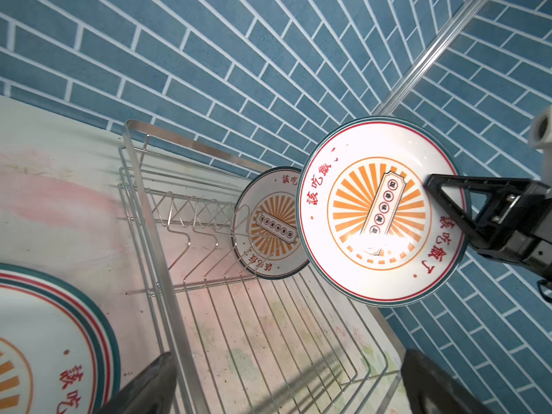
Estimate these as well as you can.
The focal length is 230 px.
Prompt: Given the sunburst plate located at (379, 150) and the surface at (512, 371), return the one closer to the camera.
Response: It looks like the sunburst plate located at (379, 150) is nearer.

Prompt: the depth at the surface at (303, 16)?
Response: I'd say 491 millimetres.

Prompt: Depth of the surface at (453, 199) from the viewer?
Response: Somewhere near 215 millimetres.

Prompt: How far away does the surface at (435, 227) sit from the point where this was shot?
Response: Around 221 millimetres.

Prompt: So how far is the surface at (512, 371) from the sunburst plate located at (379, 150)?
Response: ~636 millimetres

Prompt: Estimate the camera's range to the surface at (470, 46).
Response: Close to 636 millimetres.

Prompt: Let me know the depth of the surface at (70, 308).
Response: I'd say 211 millimetres.

